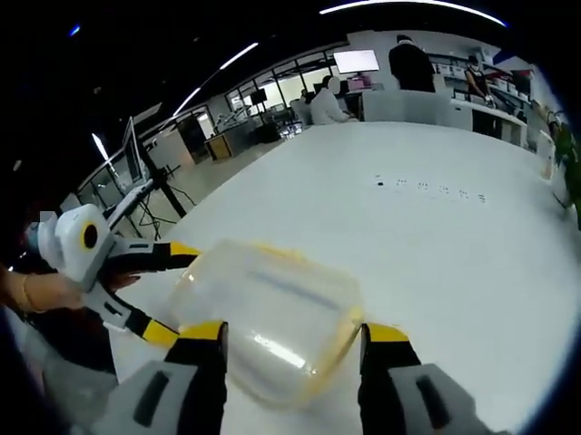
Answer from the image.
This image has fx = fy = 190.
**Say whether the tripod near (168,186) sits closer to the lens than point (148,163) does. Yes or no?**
No.

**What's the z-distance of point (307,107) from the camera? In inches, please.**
70.9

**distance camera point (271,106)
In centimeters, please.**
426.9

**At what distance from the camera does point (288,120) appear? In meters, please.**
3.972

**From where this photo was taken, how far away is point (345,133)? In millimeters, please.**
657

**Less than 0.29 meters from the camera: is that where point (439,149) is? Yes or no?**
No.

